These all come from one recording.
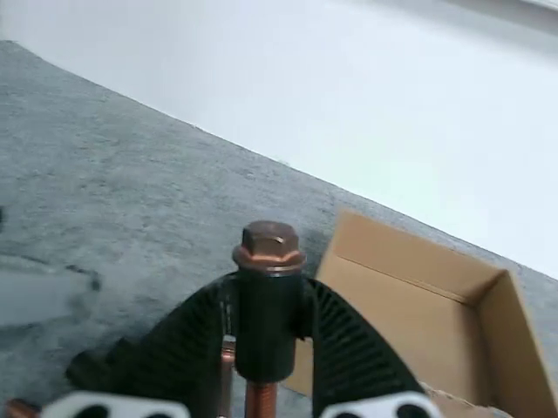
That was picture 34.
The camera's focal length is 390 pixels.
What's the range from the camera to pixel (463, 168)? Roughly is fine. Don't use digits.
Forty-three centimetres
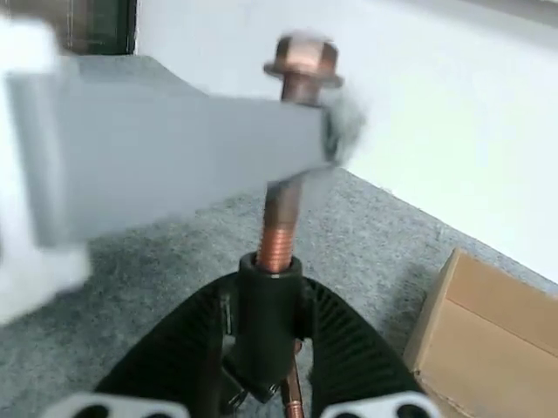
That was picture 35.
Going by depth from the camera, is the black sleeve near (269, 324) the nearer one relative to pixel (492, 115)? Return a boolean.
True
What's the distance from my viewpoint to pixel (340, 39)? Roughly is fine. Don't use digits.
Forty-eight centimetres
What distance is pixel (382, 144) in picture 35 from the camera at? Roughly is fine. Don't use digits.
Forty-nine centimetres
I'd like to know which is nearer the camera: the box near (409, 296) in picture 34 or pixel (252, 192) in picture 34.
The box near (409, 296) in picture 34
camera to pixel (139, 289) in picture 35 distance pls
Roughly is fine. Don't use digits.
Twenty-seven centimetres
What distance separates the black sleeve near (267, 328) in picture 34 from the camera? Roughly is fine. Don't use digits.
Eleven centimetres
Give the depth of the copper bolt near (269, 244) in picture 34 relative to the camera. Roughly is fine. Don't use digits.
Eleven centimetres
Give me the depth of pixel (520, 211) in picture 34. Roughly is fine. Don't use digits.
Forty-two centimetres
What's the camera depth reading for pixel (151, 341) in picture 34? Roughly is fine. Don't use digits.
Nine centimetres
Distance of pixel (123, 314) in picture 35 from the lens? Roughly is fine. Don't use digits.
Twenty-five centimetres
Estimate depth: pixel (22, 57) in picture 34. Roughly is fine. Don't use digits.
Fifty-nine centimetres
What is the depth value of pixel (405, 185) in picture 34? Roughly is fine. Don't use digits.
Forty-six centimetres
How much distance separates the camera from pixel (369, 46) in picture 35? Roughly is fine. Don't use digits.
Forty-six centimetres
